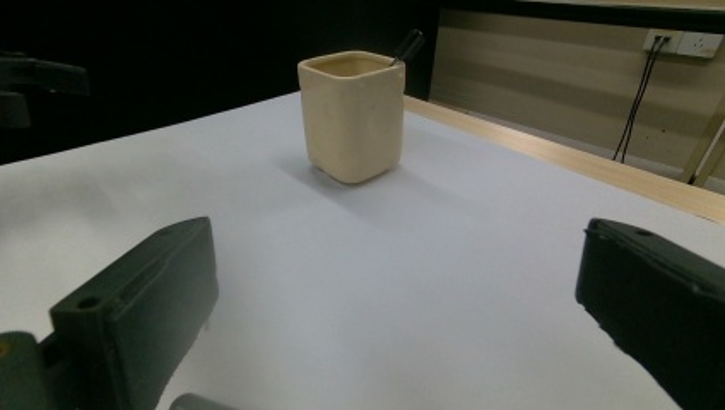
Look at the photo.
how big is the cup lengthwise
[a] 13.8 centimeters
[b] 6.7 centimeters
[a]
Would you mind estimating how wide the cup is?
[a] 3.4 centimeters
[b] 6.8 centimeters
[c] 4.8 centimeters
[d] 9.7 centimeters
[d]
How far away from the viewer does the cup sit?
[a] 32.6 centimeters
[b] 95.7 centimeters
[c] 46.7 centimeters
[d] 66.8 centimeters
[a]
